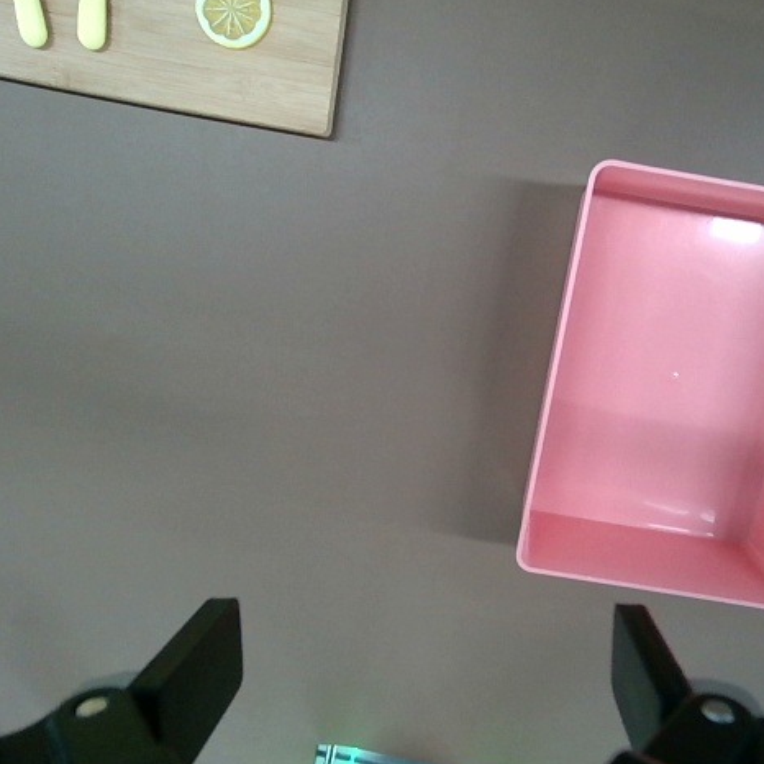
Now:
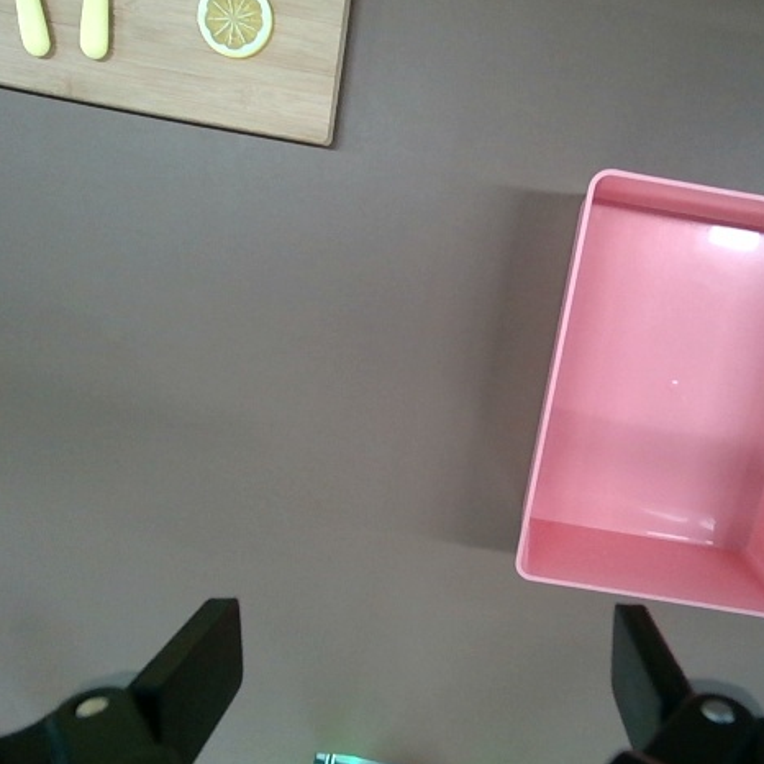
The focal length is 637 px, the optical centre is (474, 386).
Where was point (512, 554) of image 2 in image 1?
[512, 547]
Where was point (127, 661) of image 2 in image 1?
[127, 658]
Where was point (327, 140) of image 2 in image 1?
[326, 131]
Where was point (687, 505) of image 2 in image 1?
[688, 498]
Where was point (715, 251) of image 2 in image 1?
[716, 243]
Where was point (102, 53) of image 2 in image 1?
[99, 43]
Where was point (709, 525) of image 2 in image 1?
[709, 517]
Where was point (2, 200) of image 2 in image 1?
[1, 193]
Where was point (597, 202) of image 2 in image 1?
[598, 193]
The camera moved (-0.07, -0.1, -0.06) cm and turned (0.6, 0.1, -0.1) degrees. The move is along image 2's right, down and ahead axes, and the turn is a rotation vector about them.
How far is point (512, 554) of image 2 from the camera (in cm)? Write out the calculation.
Same point in image 1: (512, 547)
Lens distortion: small
With the camera's turn undone = (512, 547) rotated by (-0.6, -0.1, 0.1) degrees = (511, 554)
Disparity in x = 511 - 512 = -1 px, too small to triangulate
Depth ≈ 61.6 cm
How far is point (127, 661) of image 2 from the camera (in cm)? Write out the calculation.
Same point in image 1: (127, 658)
Lens distortion: small
With the camera's turn undone = (127, 658) rotated by (-0.6, -0.1, 0.1) degrees = (123, 666)
Disparity in y = 666 - 661 = 5 px, too small to triangulate
Depth ≈ 65.2 cm
